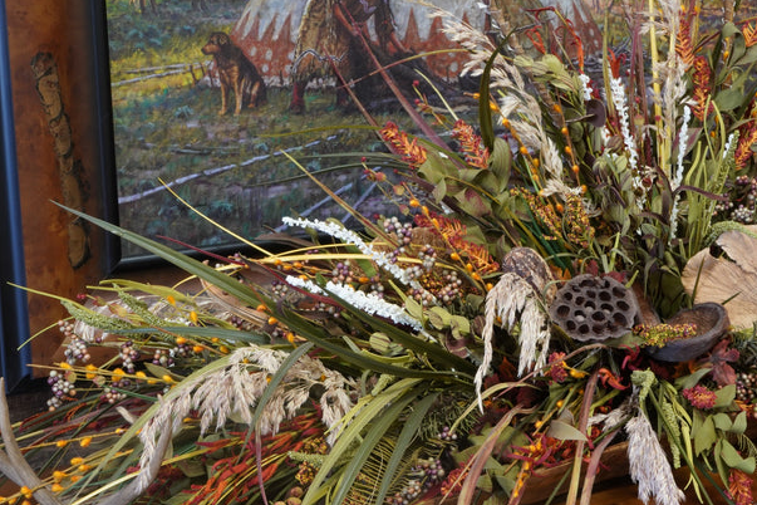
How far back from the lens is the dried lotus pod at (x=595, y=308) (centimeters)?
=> Roughly 206.7 cm.
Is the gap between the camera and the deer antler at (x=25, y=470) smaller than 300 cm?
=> Yep.
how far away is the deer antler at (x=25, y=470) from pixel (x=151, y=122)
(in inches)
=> About 28.0 in, straight-line.
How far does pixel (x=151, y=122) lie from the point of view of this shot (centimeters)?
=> About 246.4 cm from the camera.
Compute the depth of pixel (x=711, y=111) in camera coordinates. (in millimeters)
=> 2301 mm.
